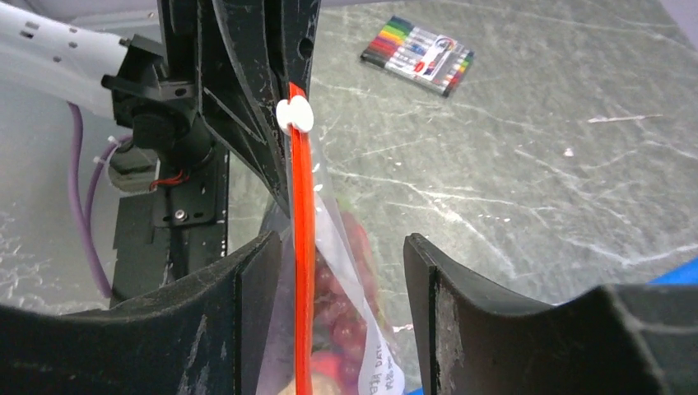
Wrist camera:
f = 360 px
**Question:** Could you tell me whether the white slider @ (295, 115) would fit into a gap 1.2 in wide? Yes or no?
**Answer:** yes

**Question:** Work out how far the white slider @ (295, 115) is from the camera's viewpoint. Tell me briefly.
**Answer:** The camera sees the white slider @ (295, 115) at a depth of 6.0 in.

